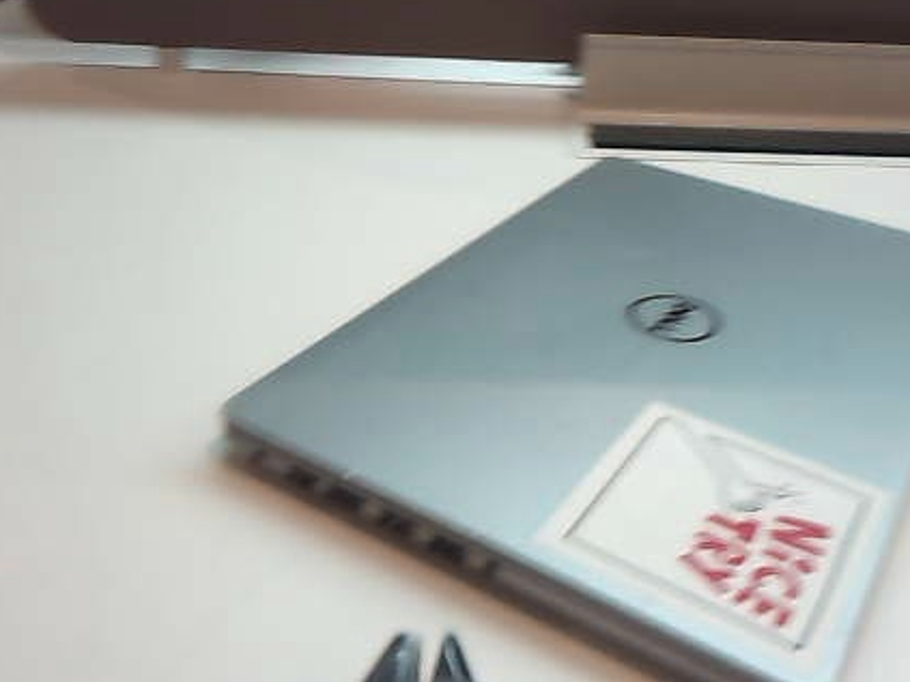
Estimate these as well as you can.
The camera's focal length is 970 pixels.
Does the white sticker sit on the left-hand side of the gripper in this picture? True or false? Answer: False.
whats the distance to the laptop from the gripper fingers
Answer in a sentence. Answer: The gap is 28.3 cm.
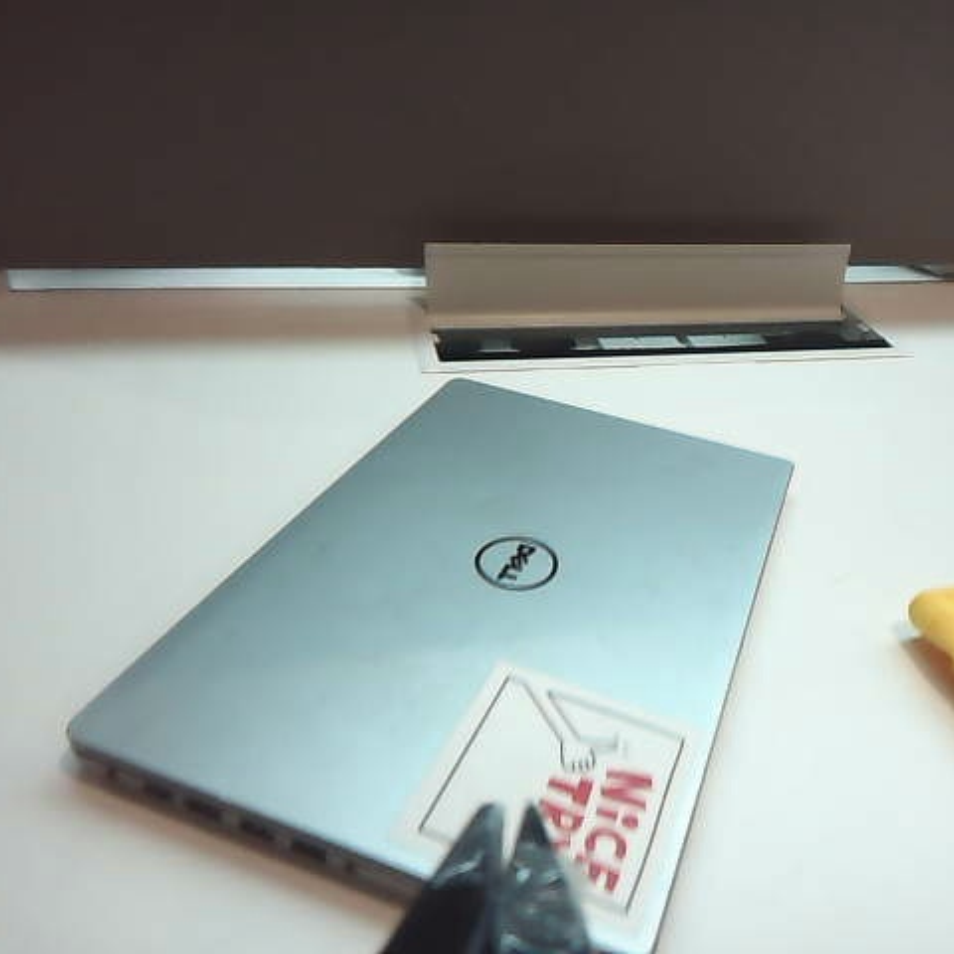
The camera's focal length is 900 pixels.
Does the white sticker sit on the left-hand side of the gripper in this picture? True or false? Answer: False.
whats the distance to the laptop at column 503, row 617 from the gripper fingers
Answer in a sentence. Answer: The gap is 31.6 cm.
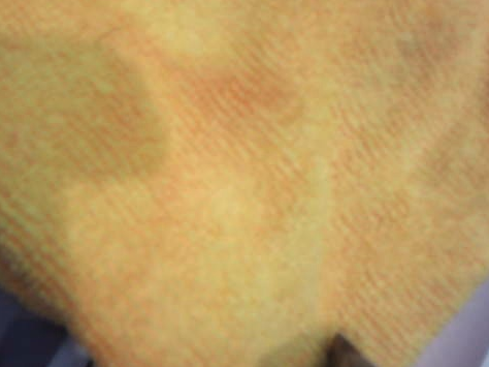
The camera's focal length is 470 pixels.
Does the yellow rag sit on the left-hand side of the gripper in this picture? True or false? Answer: False.
